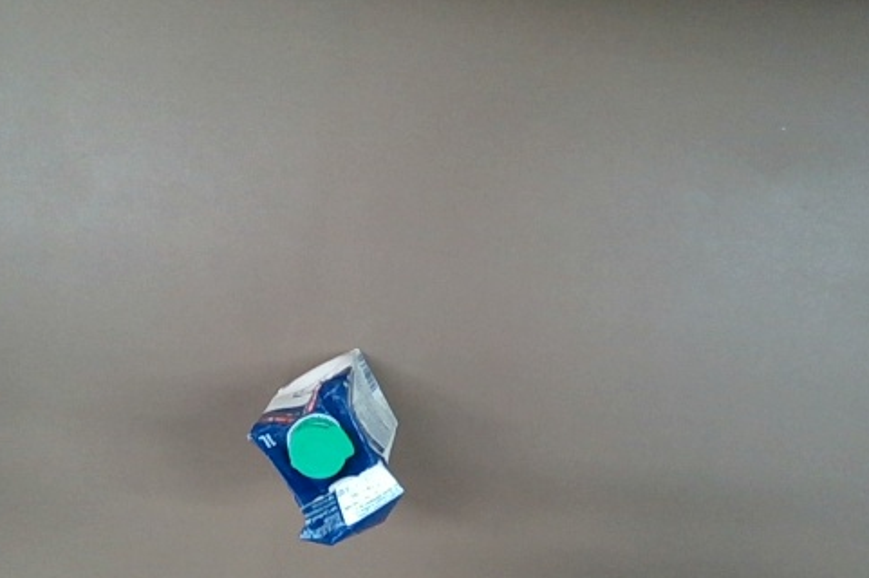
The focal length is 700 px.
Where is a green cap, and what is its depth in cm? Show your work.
Position in the image: (320, 447)
Edges: (295, 469), (340, 424)
Apparent span = sqrt((340 - 295)^2 + (469 - 424)^2) = 64 px
Physical span: about 3.5 cm
Distance = focal length * physical span / apparent span = 700 * 3.5 / 64 = 38.3 cm
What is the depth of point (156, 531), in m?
0.585
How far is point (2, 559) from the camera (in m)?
0.591
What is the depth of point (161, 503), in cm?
58.2
